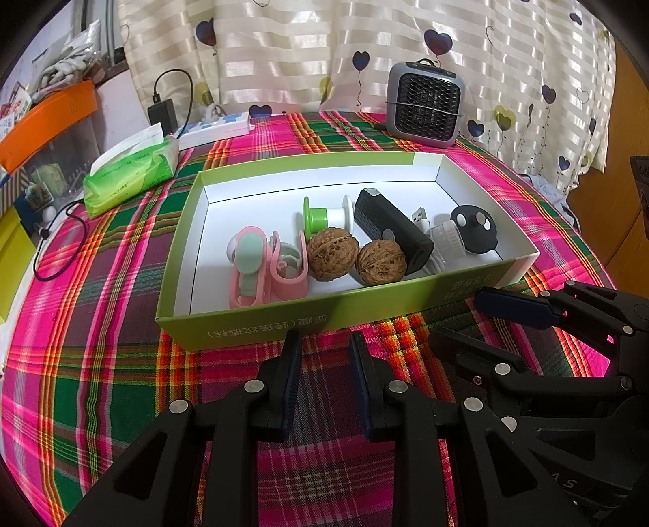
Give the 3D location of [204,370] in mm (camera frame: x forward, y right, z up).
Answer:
(117, -65, -52)

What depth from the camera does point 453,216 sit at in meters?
0.175

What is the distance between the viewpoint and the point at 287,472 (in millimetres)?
88

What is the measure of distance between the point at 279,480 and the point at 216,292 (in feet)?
0.382

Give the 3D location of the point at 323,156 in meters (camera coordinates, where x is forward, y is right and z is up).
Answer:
(0.202, -0.001, 0.105)

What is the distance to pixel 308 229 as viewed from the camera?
155 mm

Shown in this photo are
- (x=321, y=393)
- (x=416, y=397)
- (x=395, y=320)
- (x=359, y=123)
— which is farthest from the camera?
(x=359, y=123)

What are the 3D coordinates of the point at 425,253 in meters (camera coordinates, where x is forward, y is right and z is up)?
(0.148, 0.063, 0.014)

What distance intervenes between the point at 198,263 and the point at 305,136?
27.5 centimetres

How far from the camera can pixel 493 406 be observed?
0.068m

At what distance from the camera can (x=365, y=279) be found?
0.469 feet

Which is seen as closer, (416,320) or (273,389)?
(273,389)

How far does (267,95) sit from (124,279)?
0.431 m

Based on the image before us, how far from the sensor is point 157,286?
0.152 meters

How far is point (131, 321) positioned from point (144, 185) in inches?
7.34

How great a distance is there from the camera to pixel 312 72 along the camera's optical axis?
1.197ft

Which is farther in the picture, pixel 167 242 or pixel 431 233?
pixel 167 242

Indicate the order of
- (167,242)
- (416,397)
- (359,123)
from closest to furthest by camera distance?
(416,397) → (167,242) → (359,123)

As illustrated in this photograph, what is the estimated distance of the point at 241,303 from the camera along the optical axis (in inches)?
4.81

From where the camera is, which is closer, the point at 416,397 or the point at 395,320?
the point at 416,397

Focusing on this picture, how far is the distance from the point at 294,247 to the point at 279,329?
55 millimetres

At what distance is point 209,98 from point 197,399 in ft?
1.664

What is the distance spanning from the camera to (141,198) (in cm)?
23.2
